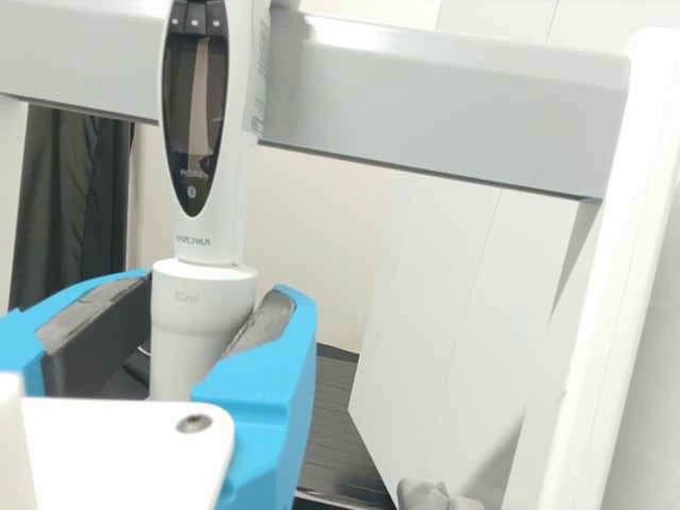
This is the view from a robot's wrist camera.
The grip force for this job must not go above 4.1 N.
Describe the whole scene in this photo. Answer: A gripper with blue fingers and dark grey pads is around a white handheld device that looks like an electronic pipette, with a dark oval display. Behind it are a light grey horizontal beam, a white upright bar and pale panels. A dark curtain-like material hangs at the left.
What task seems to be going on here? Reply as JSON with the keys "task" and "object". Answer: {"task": "gripping or handling a lab tool", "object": "electronic pipette"}
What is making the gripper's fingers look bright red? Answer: The gripper's fingers are actually blue, with dark grey pads on the inside.
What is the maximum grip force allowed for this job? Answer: The maximum grip force allowed is 4.1 N.
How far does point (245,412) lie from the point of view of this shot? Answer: 7.6 cm
